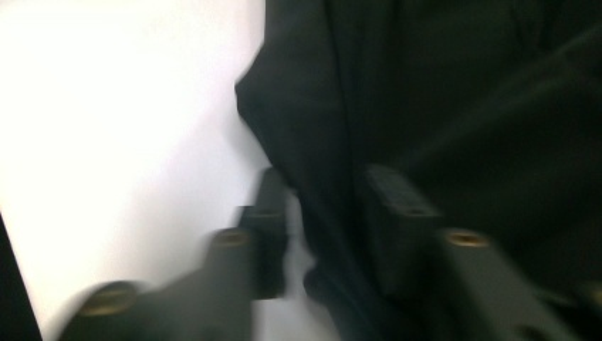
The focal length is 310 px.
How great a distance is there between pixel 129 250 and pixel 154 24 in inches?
5.73

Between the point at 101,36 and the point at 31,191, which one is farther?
the point at 101,36

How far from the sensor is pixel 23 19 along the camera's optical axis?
206 millimetres

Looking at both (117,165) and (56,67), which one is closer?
(117,165)

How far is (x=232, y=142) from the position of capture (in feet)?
0.492

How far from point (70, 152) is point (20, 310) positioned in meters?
0.073

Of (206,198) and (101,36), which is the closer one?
(206,198)

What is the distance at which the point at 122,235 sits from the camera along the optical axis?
0.134m

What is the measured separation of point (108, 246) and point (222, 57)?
116 mm

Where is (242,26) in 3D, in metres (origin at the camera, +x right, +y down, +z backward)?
(-0.036, -0.090, -0.192)

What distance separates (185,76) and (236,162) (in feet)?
0.229

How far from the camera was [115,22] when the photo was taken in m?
0.201

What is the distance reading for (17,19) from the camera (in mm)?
206

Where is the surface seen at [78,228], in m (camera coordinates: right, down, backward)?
(-0.098, 0.026, -0.136)

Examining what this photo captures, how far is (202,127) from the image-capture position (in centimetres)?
15.8

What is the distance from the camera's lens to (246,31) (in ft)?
0.623

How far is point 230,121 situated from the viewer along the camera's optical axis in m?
0.159
